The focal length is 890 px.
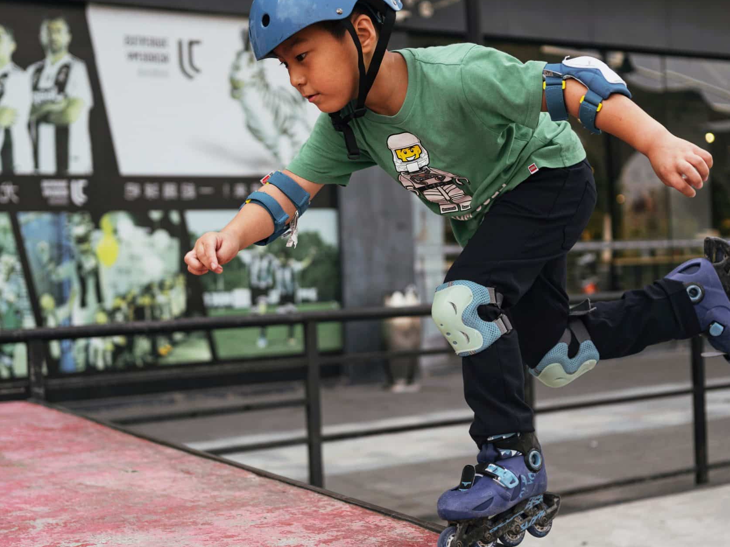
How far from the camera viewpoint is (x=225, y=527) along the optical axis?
1.96 meters

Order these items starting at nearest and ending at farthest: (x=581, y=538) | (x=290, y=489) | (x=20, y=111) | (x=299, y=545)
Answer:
1. (x=299, y=545)
2. (x=290, y=489)
3. (x=581, y=538)
4. (x=20, y=111)

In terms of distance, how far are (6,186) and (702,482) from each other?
613cm

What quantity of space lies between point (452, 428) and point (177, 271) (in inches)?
128

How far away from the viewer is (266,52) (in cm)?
191

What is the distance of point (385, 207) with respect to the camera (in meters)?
9.99

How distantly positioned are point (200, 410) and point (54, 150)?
478 centimetres

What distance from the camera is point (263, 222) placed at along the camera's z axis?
7.46ft

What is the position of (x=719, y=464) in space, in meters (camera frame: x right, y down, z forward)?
(1.88, 1.01, 4.75)

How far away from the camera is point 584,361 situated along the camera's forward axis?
2.32 m

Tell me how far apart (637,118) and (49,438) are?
2.27m

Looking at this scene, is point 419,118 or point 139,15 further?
point 139,15

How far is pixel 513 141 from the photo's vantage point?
2.12m

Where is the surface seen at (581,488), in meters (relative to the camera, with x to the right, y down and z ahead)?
(1.03, 1.02, 4.26)

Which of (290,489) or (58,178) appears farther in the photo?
(58,178)

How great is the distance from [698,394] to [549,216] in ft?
9.91

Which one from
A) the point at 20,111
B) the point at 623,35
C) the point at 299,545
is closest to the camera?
the point at 299,545

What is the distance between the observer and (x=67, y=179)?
8.17 meters

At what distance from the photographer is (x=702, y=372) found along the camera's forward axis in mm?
4774

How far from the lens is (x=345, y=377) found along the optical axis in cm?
969

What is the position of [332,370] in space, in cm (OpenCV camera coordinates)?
(-35, 104, 960)

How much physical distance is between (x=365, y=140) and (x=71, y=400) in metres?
6.79
